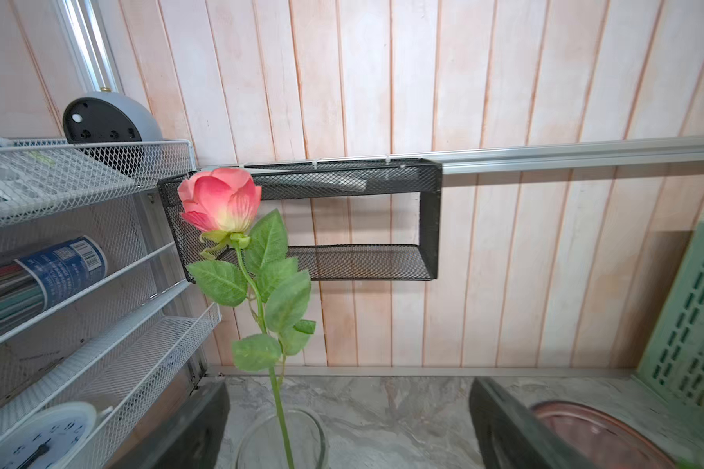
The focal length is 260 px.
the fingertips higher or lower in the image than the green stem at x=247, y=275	lower
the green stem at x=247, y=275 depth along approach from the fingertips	14cm
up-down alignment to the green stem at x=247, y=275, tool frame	5cm down
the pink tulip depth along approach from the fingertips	16cm
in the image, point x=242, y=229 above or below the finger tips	above
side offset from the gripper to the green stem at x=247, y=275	9cm left
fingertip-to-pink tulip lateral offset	11cm left
